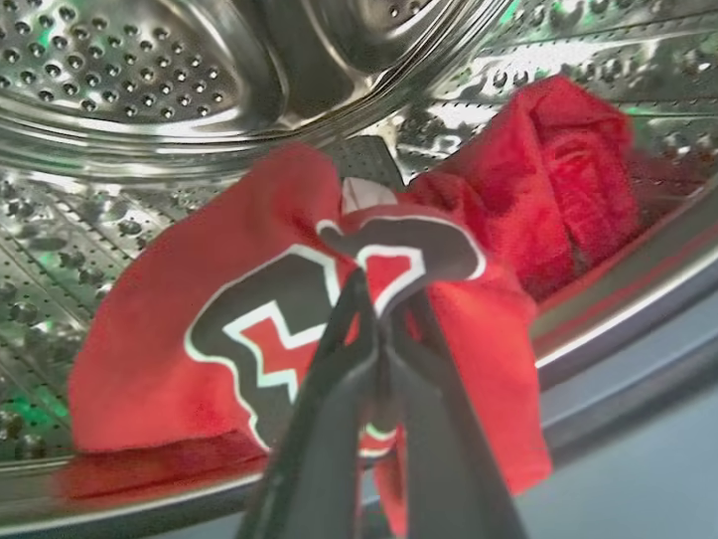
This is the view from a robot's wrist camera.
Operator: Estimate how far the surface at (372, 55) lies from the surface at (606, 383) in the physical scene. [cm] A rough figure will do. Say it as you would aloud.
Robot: thirty-two centimetres
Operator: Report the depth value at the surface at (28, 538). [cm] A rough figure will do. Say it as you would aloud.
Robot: fourteen centimetres
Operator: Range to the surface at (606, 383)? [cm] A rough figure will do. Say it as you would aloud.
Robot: sixteen centimetres
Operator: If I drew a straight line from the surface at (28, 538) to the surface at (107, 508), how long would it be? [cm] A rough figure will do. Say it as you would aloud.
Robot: two centimetres
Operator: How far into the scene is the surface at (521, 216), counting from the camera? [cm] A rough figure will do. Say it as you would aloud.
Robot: twenty centimetres
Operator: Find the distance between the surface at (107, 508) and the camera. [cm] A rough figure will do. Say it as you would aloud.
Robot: fifteen centimetres
